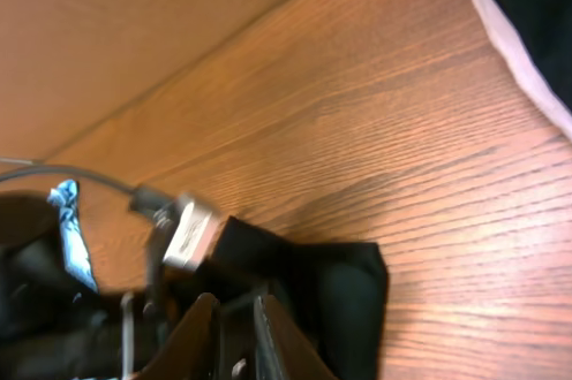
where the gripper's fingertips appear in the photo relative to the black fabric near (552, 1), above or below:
Below.
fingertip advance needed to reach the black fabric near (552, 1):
16.2 cm.
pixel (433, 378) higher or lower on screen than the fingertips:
Lower.
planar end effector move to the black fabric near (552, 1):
Right: 17.9 cm and up: 7.4 cm.
